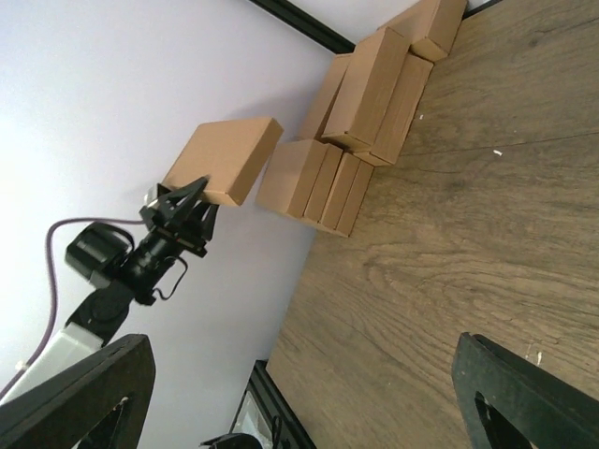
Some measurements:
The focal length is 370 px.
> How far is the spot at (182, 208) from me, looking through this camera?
~51.4 cm.
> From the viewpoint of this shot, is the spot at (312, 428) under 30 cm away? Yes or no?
No.
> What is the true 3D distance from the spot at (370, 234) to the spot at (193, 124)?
~40.9 cm.
